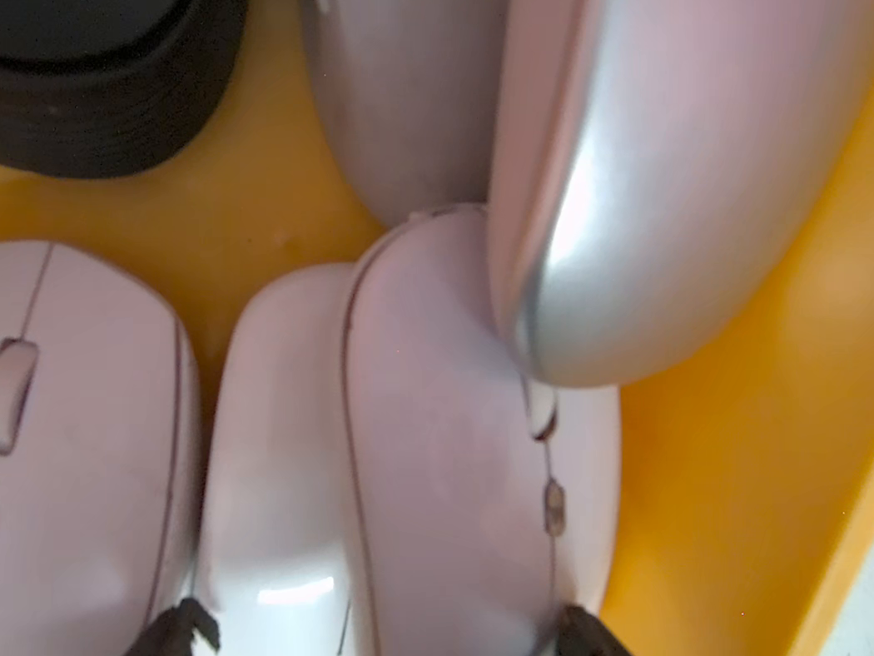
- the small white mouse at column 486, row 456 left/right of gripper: right
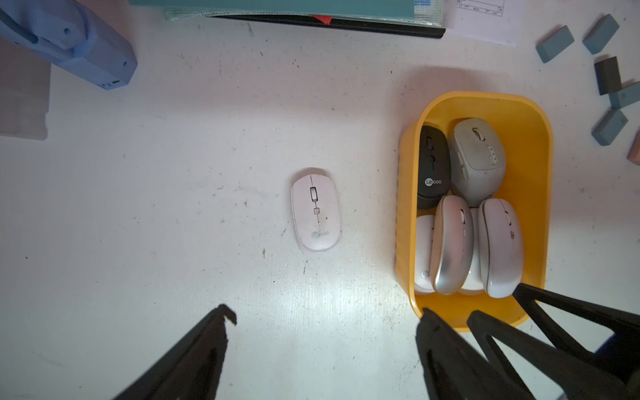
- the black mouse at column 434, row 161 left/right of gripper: right
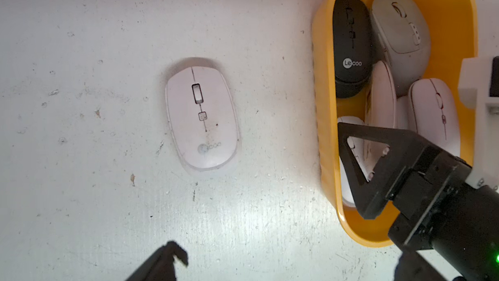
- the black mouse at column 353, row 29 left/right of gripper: right
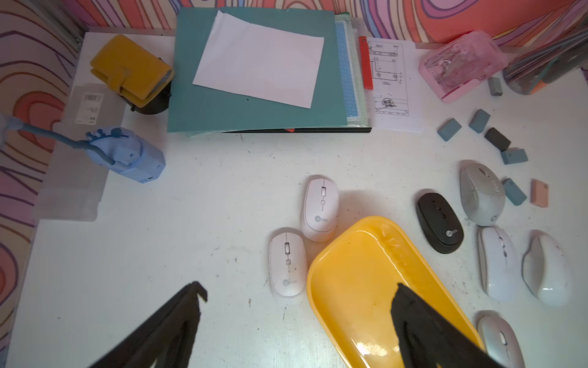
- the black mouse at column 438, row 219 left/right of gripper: right
